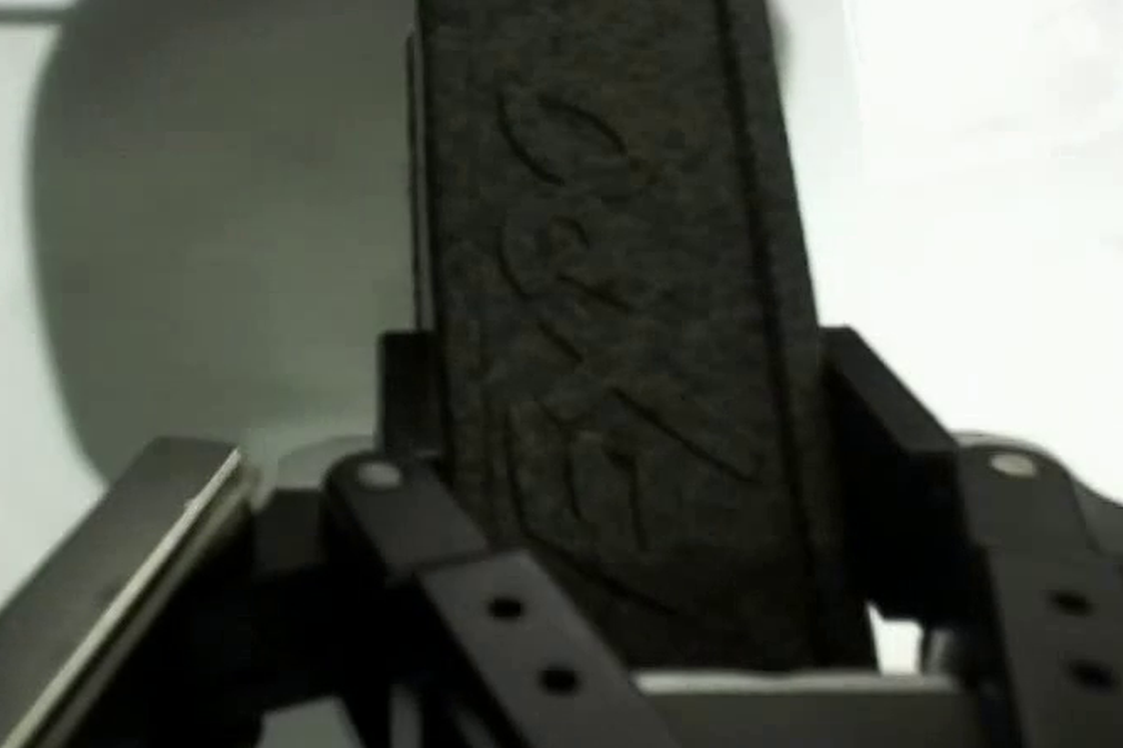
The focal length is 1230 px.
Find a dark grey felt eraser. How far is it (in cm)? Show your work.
Pixel: (618, 307)
Endpoints: (437, 336), (808, 277)
Size in pixels = sqrt((808 - 437)^2 + (336 - 277)^2) = 376 px
True size ≈ 4.7 cm
Depth = focal length * true size / size in pixels = 1230 * 4.7 / 376 = 15.4 cm
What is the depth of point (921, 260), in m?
0.376
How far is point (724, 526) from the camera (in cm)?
14.3
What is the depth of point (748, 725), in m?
0.091
